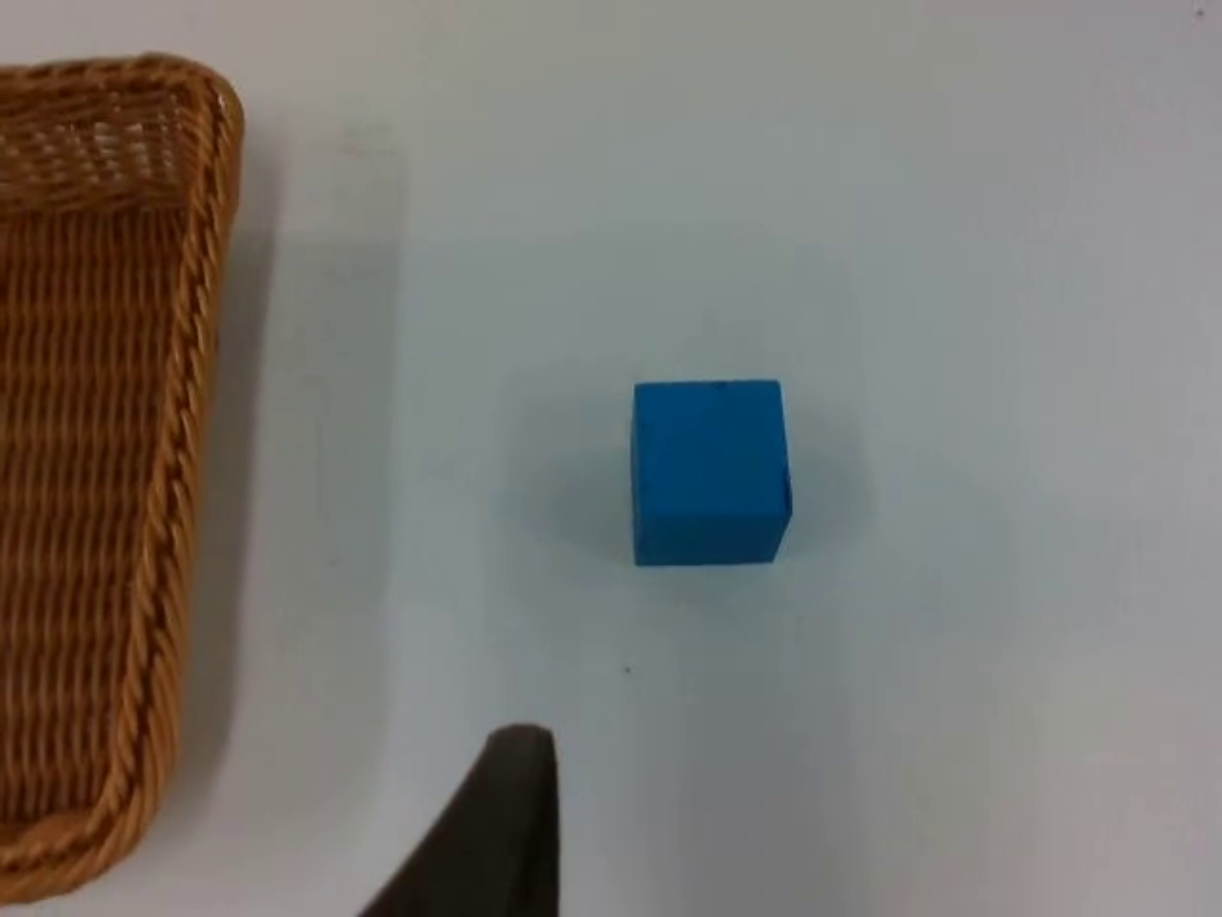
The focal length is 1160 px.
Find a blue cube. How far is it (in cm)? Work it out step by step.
Position in the image: (709, 472)
Endpoints: (709, 380), (713, 564)
Apparent size = sqrt((713 - 709)^2 + (564 - 380)^2) = 184 px
Real size ≈ 6.5 cm
Depth = focal length * real size / apparent size = 1160 * 6.5 / 184 = 41.0 cm
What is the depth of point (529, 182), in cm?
49.4
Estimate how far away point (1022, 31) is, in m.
0.535
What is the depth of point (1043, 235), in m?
0.484
